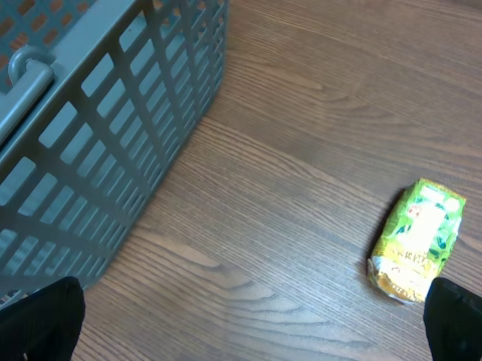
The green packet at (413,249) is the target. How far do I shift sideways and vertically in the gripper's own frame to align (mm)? 176mm right / 145mm down
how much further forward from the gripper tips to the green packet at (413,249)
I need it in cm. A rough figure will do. 21cm
